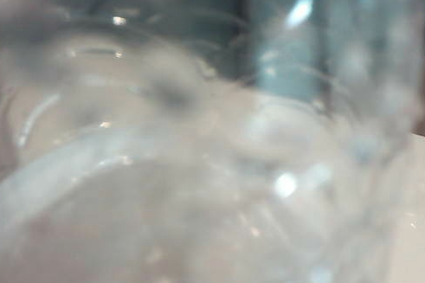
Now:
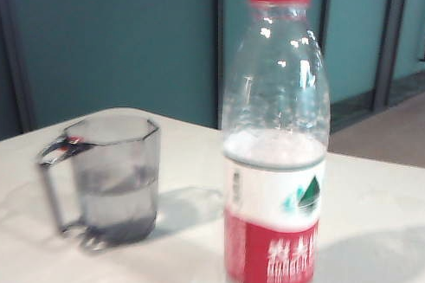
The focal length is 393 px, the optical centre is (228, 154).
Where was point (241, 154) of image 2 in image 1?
out of view
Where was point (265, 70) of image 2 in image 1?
out of view
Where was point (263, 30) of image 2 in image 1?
out of view
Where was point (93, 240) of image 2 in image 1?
out of view
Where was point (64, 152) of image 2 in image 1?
out of view
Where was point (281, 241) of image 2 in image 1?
out of view
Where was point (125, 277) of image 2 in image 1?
out of view
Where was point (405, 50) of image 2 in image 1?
out of view
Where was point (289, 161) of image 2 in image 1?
out of view
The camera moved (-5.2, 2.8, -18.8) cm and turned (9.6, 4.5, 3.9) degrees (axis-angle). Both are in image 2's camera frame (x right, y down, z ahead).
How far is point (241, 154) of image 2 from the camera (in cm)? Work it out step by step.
Match in image 1: out of view, so can't triangulate
Depth ~ 22.0 cm
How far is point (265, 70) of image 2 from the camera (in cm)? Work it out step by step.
Match in image 1: out of view, so can't triangulate
Depth ~ 20.4 cm
